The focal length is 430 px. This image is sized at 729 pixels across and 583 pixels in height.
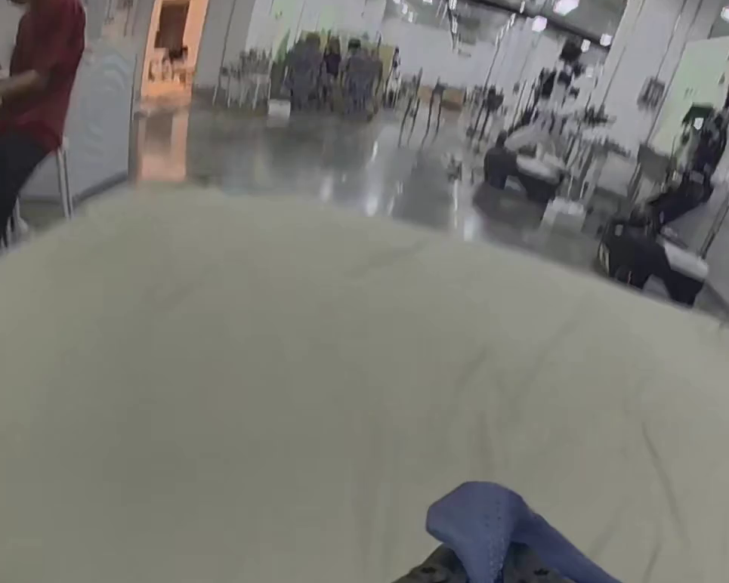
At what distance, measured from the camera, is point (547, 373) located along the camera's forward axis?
526 millimetres

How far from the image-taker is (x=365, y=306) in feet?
1.998

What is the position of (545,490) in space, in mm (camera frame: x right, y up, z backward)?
(164, -188, -347)

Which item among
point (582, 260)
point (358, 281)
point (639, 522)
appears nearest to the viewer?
point (639, 522)

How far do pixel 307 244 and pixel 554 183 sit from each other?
11.403 ft

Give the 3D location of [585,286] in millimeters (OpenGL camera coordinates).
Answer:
(480, 22, -857)

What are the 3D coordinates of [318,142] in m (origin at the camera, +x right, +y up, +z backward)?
(-0.558, 1.616, -4.598)

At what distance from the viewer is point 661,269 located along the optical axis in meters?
2.094

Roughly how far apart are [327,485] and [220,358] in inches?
7.96

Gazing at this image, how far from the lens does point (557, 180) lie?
3.627 meters

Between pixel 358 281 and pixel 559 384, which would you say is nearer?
pixel 559 384

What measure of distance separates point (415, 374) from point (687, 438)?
15.13 inches

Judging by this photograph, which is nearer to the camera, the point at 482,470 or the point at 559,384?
the point at 482,470

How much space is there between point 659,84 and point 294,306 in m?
6.284

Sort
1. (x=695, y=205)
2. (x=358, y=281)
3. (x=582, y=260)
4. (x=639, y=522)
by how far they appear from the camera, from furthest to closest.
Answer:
1. (x=582, y=260)
2. (x=695, y=205)
3. (x=358, y=281)
4. (x=639, y=522)

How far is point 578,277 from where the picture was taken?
2.949 feet

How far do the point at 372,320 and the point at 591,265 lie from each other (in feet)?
8.156

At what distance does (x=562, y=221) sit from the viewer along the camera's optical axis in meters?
3.133

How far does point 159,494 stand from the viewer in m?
0.304

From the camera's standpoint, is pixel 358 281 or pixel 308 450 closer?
pixel 308 450

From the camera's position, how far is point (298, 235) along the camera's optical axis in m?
0.806

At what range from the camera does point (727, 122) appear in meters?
1.723

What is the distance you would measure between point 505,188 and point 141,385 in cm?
385.2
